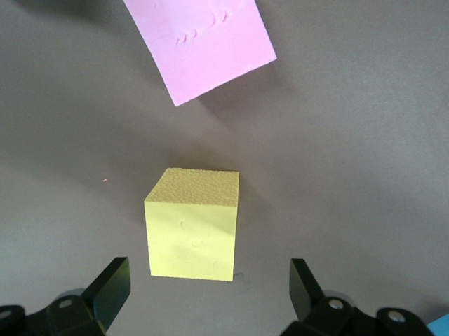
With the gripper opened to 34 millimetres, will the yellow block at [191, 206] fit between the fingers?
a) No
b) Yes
a
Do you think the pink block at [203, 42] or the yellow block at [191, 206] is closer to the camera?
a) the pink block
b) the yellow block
a
